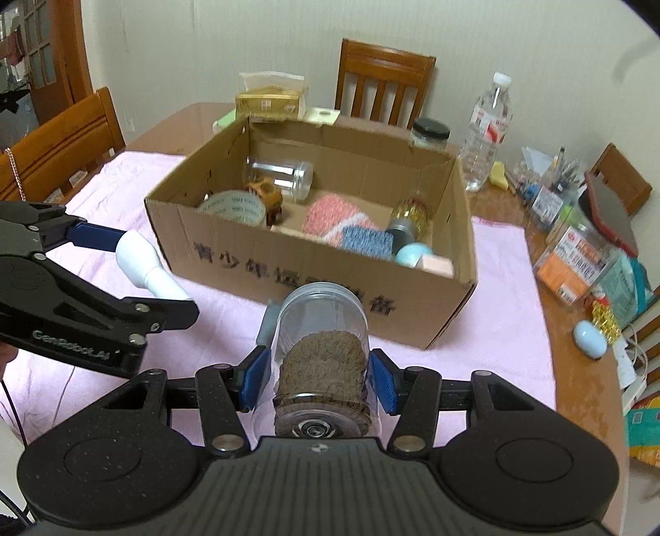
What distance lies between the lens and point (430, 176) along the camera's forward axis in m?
0.37

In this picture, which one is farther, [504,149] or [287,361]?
[504,149]

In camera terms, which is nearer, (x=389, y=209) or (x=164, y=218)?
(x=164, y=218)

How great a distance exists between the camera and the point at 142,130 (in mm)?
1576

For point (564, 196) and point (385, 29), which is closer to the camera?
point (564, 196)

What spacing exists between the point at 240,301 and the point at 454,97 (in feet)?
4.12

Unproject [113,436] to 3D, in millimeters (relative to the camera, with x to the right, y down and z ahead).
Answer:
(-44, 33, 49)

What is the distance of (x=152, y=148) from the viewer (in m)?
0.52

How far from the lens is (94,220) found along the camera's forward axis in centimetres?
36.9

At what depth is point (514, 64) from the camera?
0.81m

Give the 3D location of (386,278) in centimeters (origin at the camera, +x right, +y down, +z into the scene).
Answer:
(5.0, -0.4, 22.6)

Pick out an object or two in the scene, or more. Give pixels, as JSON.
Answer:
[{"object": "water bottle", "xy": [487, 132]}]

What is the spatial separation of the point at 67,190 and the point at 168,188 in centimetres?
50.1

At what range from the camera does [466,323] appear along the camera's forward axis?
30.8 cm

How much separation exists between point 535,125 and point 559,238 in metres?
1.09

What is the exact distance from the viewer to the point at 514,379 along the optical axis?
267 millimetres

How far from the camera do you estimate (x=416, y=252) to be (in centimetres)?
31.1

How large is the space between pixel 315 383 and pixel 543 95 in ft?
4.76
